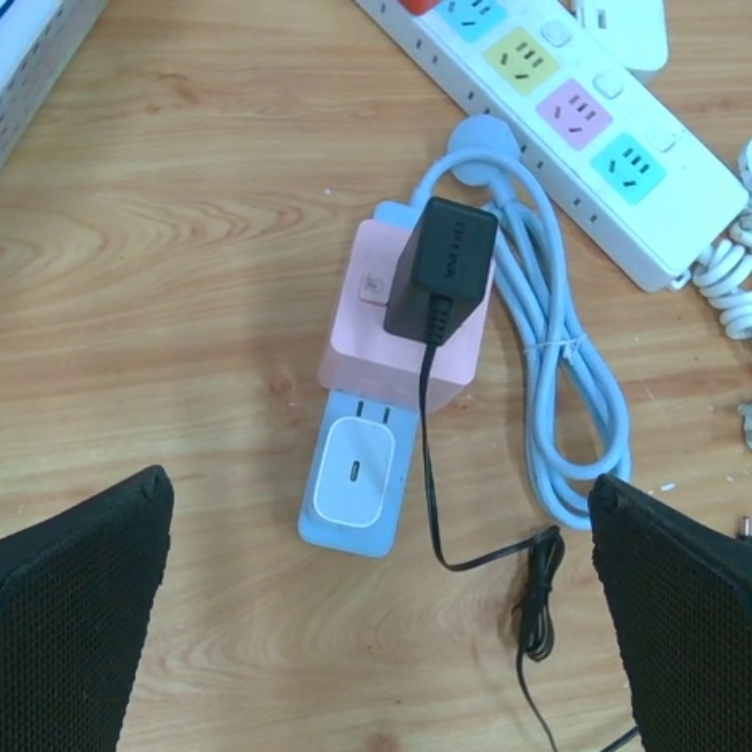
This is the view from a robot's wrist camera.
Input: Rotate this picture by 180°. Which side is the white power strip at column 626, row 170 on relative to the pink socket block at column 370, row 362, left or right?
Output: left
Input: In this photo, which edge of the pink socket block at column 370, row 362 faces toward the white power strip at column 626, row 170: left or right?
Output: right
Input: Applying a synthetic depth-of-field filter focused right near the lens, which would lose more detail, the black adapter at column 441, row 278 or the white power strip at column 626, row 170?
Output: the white power strip
